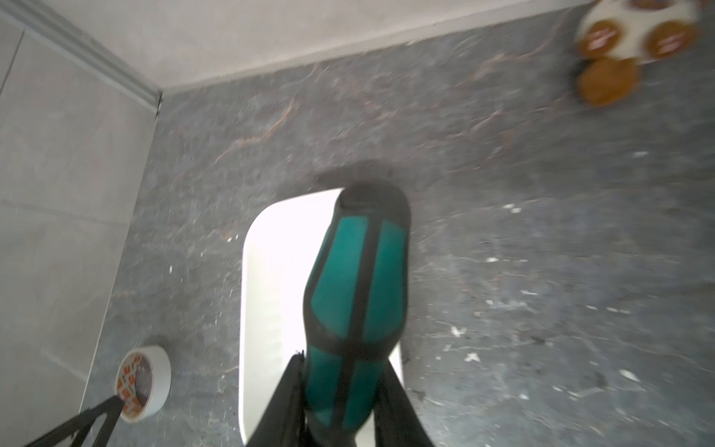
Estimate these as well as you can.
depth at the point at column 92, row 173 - 48.5 centimeters
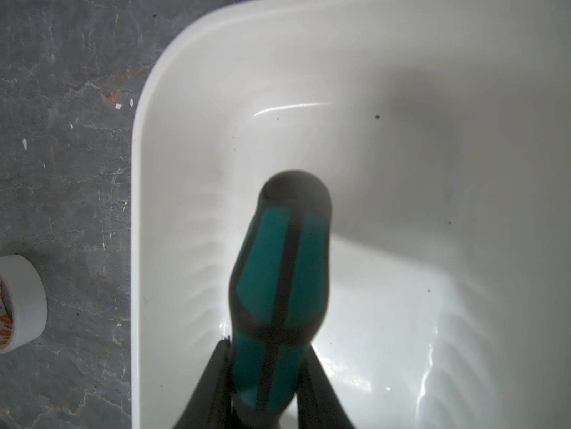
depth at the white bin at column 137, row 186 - 10.5 centimeters
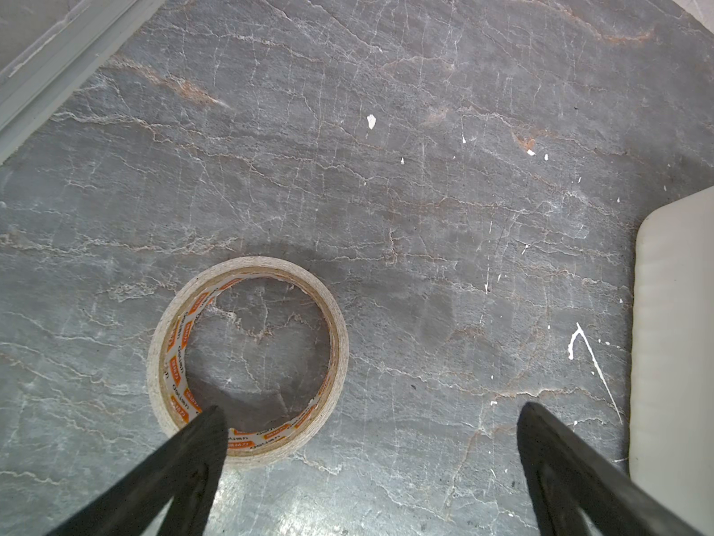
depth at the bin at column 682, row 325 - 17.8 centimeters
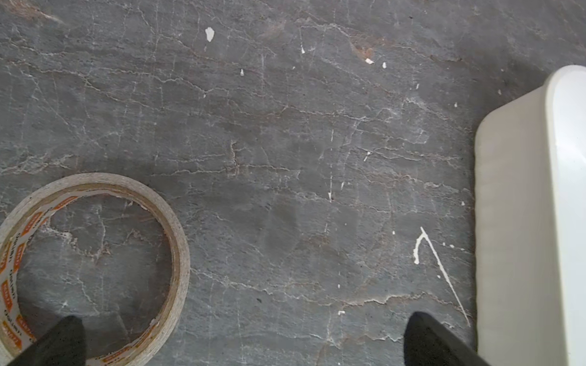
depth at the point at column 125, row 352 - 15.4 centimeters
